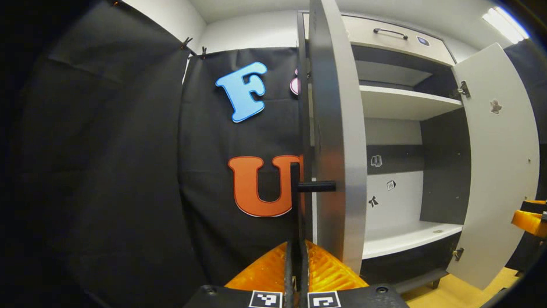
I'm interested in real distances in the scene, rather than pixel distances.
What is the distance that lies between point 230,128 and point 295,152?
31.4cm

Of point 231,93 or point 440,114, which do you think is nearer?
point 440,114

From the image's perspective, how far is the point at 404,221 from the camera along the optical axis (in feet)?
1.873

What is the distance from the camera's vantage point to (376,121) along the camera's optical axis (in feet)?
1.943

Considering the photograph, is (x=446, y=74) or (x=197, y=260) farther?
(x=197, y=260)

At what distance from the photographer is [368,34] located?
33.3 centimetres

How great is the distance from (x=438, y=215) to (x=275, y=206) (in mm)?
676

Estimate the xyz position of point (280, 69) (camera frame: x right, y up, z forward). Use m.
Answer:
(0.020, 0.468, 0.822)

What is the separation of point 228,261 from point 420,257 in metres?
0.895

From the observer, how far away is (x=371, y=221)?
1.935ft

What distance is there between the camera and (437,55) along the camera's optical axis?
0.992 feet

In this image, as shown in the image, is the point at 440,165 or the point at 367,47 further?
the point at 440,165

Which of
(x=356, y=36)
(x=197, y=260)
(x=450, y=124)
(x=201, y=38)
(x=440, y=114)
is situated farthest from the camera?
(x=201, y=38)

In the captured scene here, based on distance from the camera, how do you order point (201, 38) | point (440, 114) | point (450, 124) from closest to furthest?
point (450, 124) → point (440, 114) → point (201, 38)

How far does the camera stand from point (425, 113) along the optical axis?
1.453 feet

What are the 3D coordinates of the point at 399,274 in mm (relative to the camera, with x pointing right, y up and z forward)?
(462, -533, 445)

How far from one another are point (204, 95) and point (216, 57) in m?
0.264

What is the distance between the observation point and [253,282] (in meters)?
0.073

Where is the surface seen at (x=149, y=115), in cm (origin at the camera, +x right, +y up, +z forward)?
(-46.8, 16.3, 56.5)

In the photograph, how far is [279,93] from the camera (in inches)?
32.08

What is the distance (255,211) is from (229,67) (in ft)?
2.617

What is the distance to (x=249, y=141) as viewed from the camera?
0.806m

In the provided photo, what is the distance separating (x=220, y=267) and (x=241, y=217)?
36.1 cm
